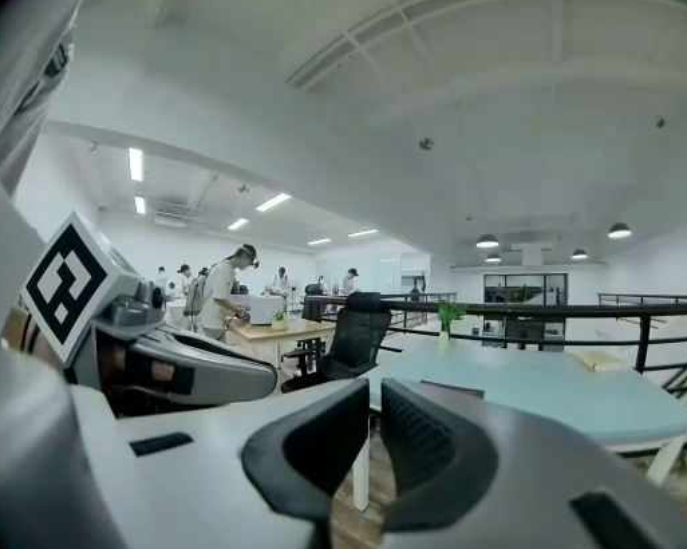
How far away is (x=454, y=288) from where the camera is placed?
6555 millimetres

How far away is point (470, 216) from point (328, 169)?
3939mm

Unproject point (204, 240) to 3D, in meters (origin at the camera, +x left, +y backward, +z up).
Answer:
(4.293, -5.689, 1.048)

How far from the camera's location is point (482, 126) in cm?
205.3

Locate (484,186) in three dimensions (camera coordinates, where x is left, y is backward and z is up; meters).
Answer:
(-2.775, -3.285, 1.819)

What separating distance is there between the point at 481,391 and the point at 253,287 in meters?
6.604

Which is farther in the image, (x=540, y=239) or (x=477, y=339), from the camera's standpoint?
(x=540, y=239)

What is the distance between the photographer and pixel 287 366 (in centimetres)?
270.1

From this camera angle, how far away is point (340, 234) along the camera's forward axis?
622.5cm

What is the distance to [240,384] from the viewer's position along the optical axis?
0.122 metres

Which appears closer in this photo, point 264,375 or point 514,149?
point 264,375

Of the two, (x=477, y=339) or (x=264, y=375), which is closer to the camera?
(x=264, y=375)

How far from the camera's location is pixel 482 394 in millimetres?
490

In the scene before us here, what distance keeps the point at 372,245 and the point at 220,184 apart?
14.190 feet

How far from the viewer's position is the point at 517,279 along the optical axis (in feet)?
17.635

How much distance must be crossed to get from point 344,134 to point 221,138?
1618 mm

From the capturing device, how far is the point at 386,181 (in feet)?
10.508
